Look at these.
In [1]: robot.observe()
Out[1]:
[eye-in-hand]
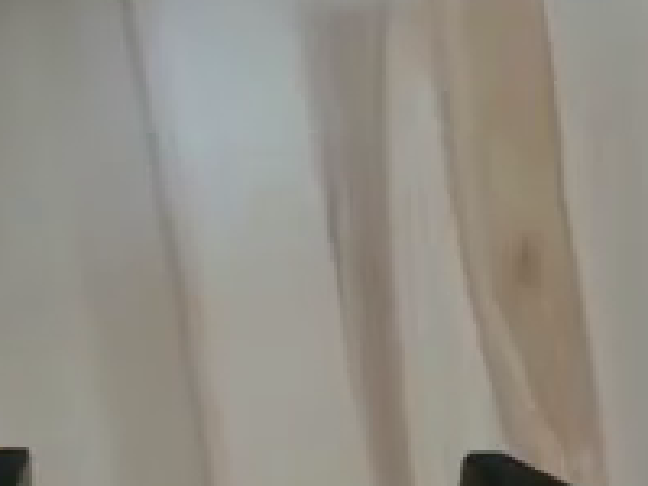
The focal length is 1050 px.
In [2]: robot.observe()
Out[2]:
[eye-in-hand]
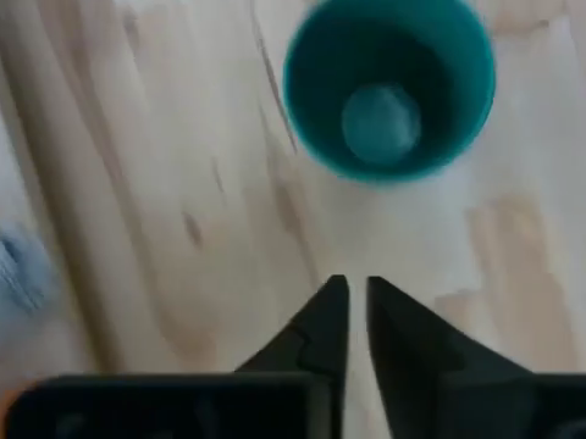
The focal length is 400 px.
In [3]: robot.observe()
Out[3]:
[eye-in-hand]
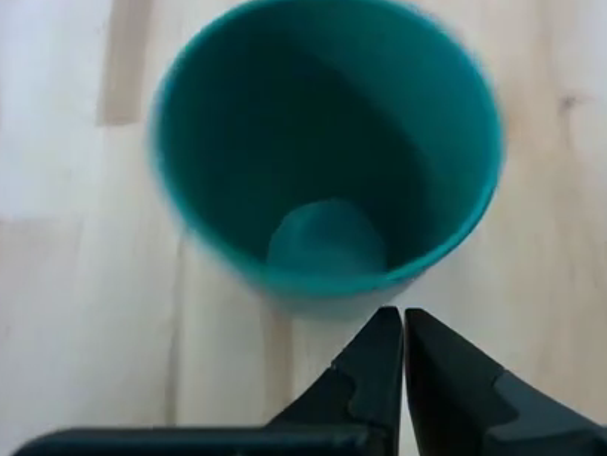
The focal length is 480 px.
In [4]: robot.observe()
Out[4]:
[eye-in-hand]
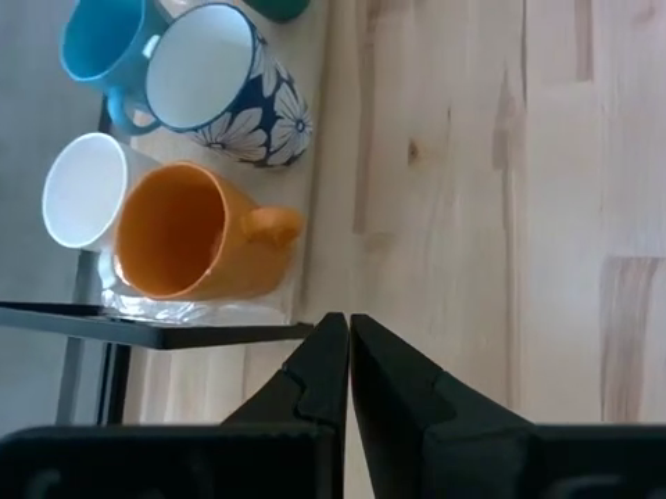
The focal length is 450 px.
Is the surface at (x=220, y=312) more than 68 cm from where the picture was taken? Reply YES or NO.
NO
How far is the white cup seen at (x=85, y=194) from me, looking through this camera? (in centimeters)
Roughly 31.3 cm
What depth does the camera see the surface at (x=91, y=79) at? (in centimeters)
Roughly 31.8 cm
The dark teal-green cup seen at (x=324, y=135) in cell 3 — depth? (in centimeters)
Roughly 16.2 cm
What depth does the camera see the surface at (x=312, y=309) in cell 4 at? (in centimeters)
Roughly 37.9 cm
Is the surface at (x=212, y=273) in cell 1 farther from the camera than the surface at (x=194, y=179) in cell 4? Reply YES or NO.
YES
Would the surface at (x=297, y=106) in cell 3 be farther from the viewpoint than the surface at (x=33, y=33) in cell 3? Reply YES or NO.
NO
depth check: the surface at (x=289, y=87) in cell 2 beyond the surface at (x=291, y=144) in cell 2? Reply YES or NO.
NO
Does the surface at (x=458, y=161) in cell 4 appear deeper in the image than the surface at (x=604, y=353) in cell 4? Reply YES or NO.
YES
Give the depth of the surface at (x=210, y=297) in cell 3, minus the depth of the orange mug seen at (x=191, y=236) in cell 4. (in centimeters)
-13.4 cm
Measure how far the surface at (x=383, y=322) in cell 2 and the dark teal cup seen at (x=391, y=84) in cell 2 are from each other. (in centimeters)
Roughly 19.2 cm
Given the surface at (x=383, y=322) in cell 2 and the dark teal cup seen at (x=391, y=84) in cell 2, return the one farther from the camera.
The dark teal cup seen at (x=391, y=84) in cell 2
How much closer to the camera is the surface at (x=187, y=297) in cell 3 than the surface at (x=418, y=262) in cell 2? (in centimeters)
4.7 cm
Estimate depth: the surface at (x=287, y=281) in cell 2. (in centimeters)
Roughly 26.3 cm
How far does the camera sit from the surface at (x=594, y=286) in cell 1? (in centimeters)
Roughly 39.0 cm
